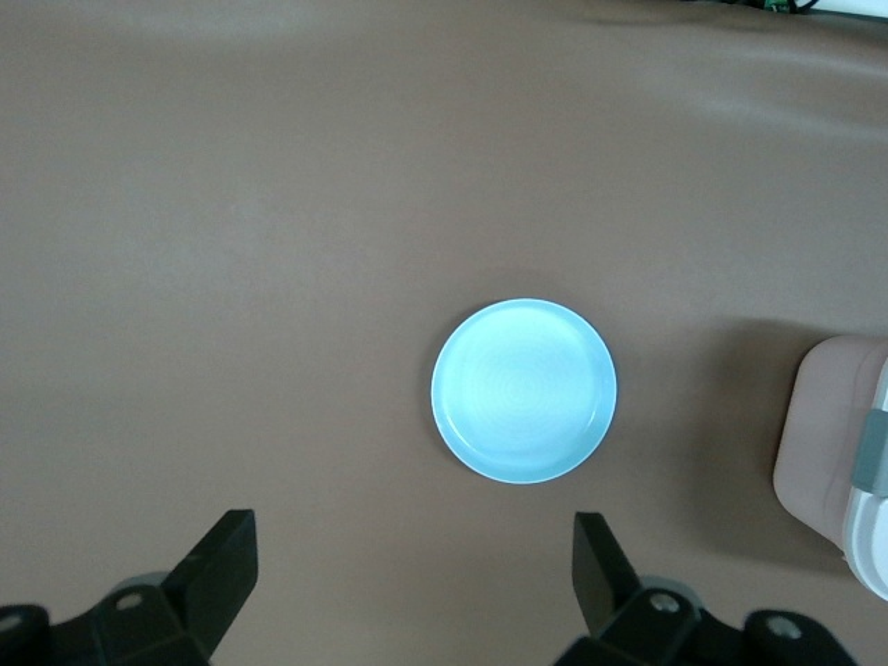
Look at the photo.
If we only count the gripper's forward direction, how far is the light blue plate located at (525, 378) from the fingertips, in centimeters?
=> 38.5cm.
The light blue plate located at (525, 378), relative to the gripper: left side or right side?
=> Right.
